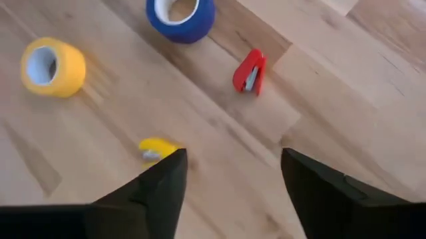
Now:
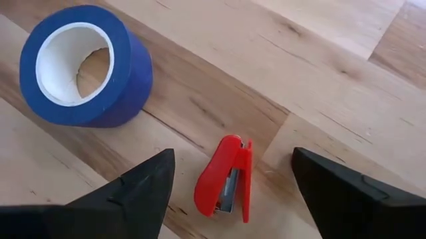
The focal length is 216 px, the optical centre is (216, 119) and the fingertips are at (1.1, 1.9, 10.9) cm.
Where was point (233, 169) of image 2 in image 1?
[255, 67]
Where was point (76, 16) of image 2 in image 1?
out of view
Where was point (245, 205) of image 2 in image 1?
[258, 87]
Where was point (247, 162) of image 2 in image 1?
[263, 64]
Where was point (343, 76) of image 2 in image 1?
[326, 24]
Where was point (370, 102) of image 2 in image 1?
[340, 41]
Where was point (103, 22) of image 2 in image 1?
out of view
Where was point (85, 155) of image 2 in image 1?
[171, 58]
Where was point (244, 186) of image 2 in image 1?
[259, 78]
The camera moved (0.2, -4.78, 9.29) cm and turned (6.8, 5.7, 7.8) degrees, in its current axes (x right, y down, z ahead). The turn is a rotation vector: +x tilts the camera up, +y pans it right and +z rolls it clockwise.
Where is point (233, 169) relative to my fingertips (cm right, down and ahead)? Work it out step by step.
In image 1: (255, 67)
Lens distortion: small
With the camera's turn undone = (255, 67) rotated by (-6.8, -5.7, -7.8) degrees = (227, 91)
Parallax in y = 91 - 169 = -78 px
Pixels from centre = 91 - 119 = -28 px
Depth = (focal length * move down - pixels from centre * move ahead) / parallax = (216 * (-4.78) - (-28) * 9.29) / (-78) = (-1032.48 - (-260.12)) / (-78) = -772.36 / (-78) = 9.9 cm
Right of the camera = (x - centre x) * depth / focal length = (233 - 216) * 9.9 / 216 = 0.8 cm
Down from the camera = (y - centre y) * depth / focal length = (169 - 119) * 9.9 / 216 = 2.3 cm
Offset = (right, down, depth) - fingertips = (0.8, 2.3, 9.9) - (1.1, 1.9, 10.9) = (-0.3, 0.4, -1.0) cm
Is that point where the fingertips would close? yes
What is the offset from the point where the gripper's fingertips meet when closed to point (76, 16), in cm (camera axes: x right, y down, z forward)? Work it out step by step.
In image 1: out of view, so can't triangulate
Depth: about 10.7 cm
Right of the camera: about -7.1 cm
Down from the camera: about -5.2 cm
Offset = (right, down, depth) - fingertips = (-7.1, -5.2, 10.7) - (1.1, 1.9, 10.9) = (-8.2, -7.1, -0.2) cm
Is that point where the fingertips would close? no
